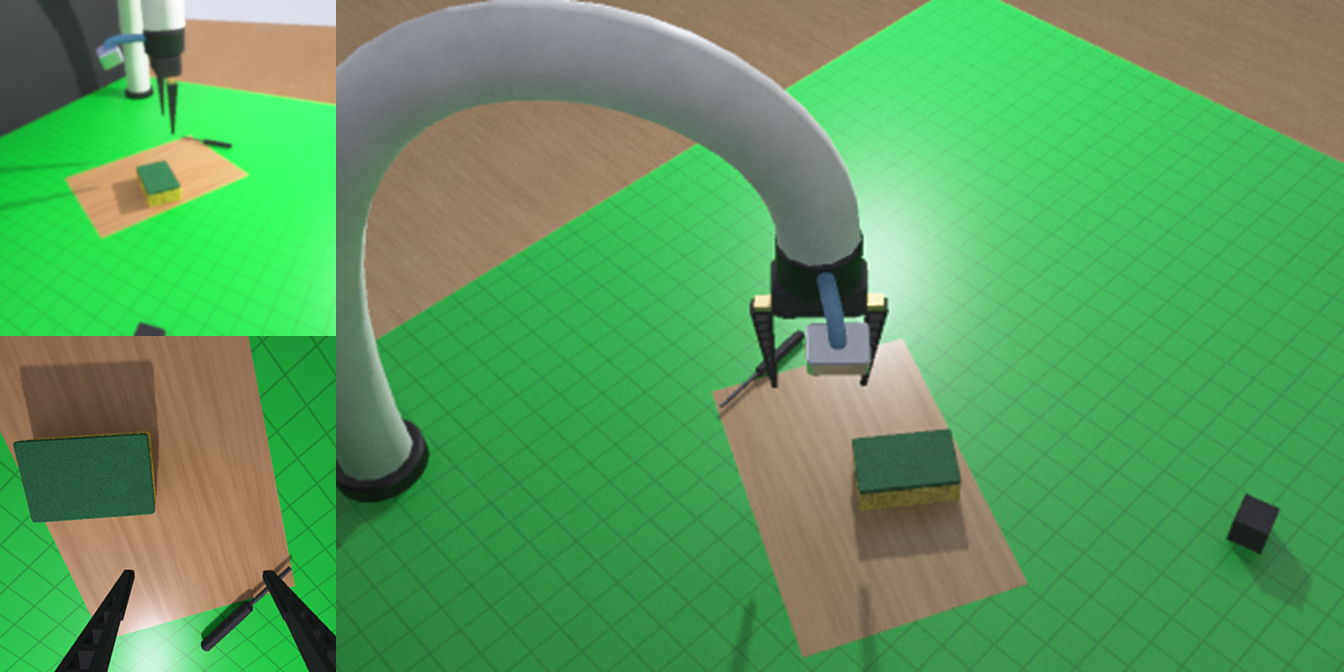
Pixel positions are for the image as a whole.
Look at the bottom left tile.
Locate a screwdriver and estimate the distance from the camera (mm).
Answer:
(234,619), 267 mm

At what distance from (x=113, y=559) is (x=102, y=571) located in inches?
0.66

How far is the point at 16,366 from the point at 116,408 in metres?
0.076

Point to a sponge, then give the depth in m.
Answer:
[87, 476], 0.200 m

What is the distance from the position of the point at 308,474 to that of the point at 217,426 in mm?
93

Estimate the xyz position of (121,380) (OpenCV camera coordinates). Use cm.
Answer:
(-3.6, -9.5, 21.1)

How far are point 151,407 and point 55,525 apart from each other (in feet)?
0.437

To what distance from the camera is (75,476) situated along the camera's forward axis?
200mm

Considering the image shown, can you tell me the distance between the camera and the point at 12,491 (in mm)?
237

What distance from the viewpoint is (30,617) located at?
0.907ft

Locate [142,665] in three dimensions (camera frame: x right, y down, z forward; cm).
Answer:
(-2.8, 17.7, 29.8)

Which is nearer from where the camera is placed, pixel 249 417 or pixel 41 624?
pixel 249 417

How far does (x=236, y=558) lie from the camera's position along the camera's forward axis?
259mm

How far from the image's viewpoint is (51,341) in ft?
0.665

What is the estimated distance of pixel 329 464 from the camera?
232 millimetres

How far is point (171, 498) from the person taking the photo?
24.0cm

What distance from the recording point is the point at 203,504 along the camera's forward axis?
0.242m
